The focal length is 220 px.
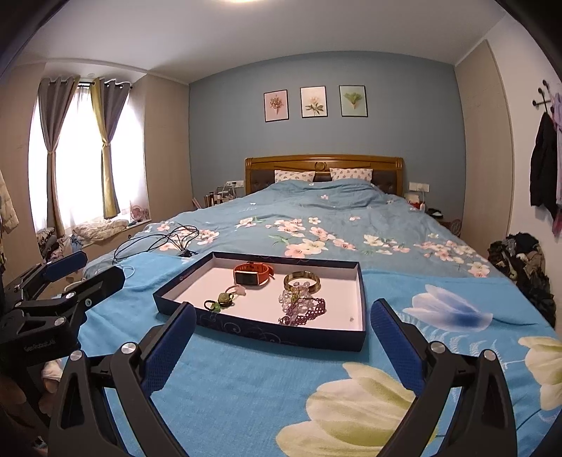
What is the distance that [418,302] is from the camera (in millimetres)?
279

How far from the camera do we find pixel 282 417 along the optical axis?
0.143 m

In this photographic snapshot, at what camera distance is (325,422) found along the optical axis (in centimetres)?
13.4

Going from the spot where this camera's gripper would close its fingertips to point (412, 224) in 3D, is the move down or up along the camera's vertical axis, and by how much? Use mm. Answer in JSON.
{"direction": "up", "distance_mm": 138}

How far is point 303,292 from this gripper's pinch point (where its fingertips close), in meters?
0.202

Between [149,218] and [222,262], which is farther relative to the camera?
[149,218]

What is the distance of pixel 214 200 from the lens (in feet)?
8.325

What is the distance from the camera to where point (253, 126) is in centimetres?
233.7

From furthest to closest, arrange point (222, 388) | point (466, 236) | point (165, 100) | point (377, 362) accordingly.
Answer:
point (165, 100)
point (466, 236)
point (377, 362)
point (222, 388)

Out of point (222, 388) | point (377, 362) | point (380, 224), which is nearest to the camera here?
point (222, 388)

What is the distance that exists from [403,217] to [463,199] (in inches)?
62.52

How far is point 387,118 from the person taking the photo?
184.5 centimetres

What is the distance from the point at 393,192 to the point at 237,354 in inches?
88.55

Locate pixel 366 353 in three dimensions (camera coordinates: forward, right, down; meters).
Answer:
(0.208, 0.096, 0.124)

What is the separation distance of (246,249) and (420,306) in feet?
1.700

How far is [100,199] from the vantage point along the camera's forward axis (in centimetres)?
183.7

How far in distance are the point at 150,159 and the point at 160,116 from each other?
60.5cm

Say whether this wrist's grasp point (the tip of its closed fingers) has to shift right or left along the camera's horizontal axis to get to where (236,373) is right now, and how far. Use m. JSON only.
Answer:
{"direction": "left", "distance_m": 0.049}

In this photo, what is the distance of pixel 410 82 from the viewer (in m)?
1.580

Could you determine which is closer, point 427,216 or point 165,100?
point 427,216

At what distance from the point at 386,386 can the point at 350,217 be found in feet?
3.647

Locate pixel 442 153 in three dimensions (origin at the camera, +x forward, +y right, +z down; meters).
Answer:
(1.755, 1.777, -0.998)

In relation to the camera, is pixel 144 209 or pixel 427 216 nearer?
pixel 427 216

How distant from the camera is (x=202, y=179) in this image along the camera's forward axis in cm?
279.4

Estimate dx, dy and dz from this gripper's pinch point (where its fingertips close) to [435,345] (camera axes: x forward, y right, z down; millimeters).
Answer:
(-69, 58, 3)

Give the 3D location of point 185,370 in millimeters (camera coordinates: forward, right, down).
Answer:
(189, -106, 138)

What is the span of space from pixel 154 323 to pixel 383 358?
0.304 metres
